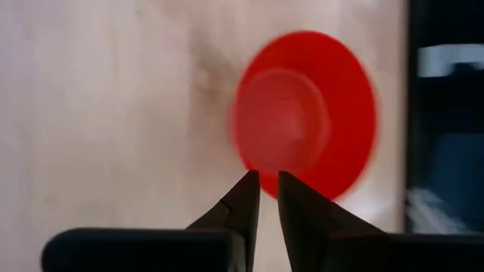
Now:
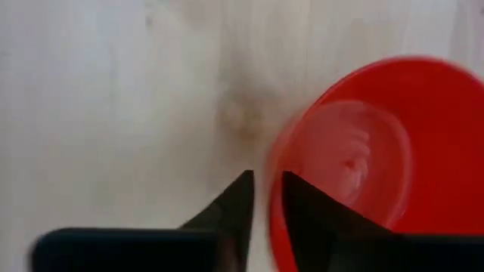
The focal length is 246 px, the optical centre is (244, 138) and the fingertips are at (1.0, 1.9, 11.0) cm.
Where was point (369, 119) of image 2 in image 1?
[290, 80]
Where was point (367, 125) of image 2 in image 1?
[290, 84]
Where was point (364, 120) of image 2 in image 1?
[287, 81]
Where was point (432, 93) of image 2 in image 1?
[323, 58]
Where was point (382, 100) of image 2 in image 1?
[296, 66]
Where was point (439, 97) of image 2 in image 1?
[327, 61]
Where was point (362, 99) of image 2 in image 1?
[281, 66]
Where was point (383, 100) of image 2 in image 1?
[297, 66]
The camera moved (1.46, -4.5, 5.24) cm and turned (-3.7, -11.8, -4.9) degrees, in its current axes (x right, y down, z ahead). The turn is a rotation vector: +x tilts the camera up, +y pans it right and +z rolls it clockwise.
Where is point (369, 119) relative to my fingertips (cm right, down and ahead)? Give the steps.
Same point in image 1: (290, 80)
Lens distortion: small
With the camera's turn undone = (290, 80) rotated by (3.7, 11.8, 4.9) degrees = (353, 65)
Shift in y = 65 - 119 = -54 px
Pixels from centre = 65 - 138 = -73 px
Depth = (focal length · move down - pixels from centre · move ahead) / shift = (246 · (-4.5) - (-73) · 5.24) / (-54) = (-1107 - (-382.52)) / (-54) = -724.48 / (-54) = 13.4 cm
Right of the camera = (x - centre x) · depth / focal length = (369 - 244) · 13.4 / 246 = 6.8 cm
Down from the camera = (y - centre y) · depth / focal length = (119 - 138) · 13.4 / 246 = -1.0 cm
From the fingertips = (right, down, depth) - fingertips = (6.8, -1.0, 13.4) - (1.0, 1.9, 11.0) = (5.8, -2.9, 2.4) cm
Between the fingers? no
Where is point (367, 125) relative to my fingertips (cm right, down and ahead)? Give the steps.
Same point in image 1: (290, 84)
Lens distortion: small
With the camera's turn undone = (290, 84) rotated by (3.7, 11.8, 4.9) degrees = (352, 70)
Shift in y = 70 - 125 = -55 px
Pixels from centre = 70 - 138 = -68 px
Depth = (focal length · move down - pixels from centre · move ahead) / shift = (246 · (-4.5) - (-68) · 5.24) / (-55) = (-1107 - (-356.32)) / (-55) = -750.68 / (-55) = 13.6 cm
Right of the camera = (x - centre x) · depth / focal length = (367 - 244) · 13.6 / 246 = 6.8 cm
Down from the camera = (y - centre y) · depth / focal length = (125 - 138) · 13.6 / 246 = -0.7 cm
From the fingertips = (right, down, depth) - fingertips = (6.8, -0.7, 13.6) - (1.0, 1.9, 11.0) = (5.8, -2.6, 2.6) cm
Between the fingers? no
